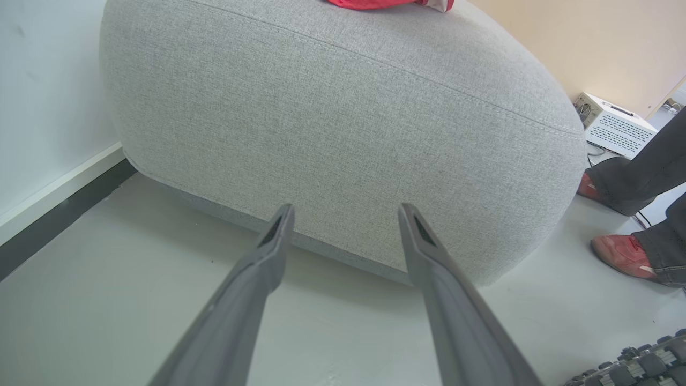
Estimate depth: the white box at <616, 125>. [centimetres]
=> Its depth is about 116.5 centimetres.
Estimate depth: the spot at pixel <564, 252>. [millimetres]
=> 600 millimetres from the camera.
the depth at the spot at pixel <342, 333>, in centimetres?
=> Roughly 36.0 centimetres from the viewpoint.
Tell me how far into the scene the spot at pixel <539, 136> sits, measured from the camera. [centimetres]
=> It's 23.2 centimetres away.
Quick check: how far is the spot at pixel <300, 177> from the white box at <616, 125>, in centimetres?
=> Close to 163.8 centimetres.
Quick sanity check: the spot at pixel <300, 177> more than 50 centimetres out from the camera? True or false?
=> False.
